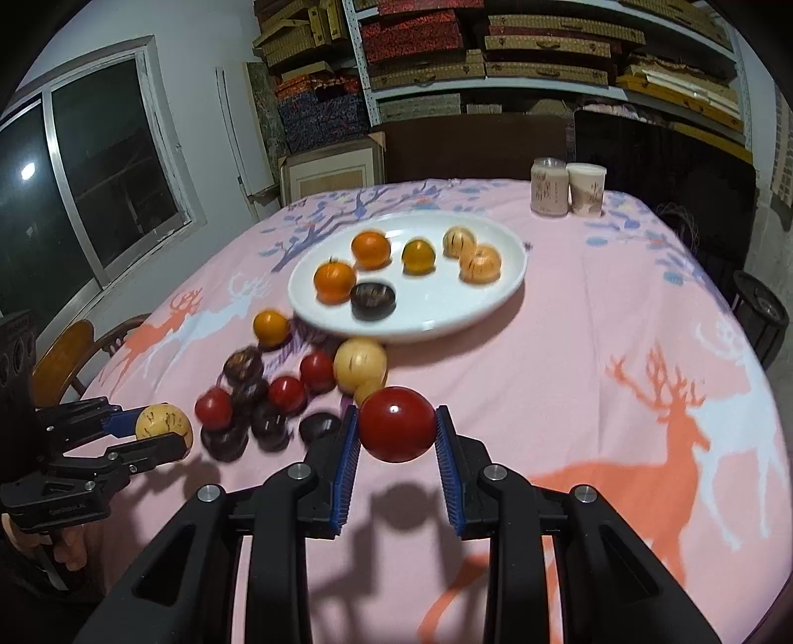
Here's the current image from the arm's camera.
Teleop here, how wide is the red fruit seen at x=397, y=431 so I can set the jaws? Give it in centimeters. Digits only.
3

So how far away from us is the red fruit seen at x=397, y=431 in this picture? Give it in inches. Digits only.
4

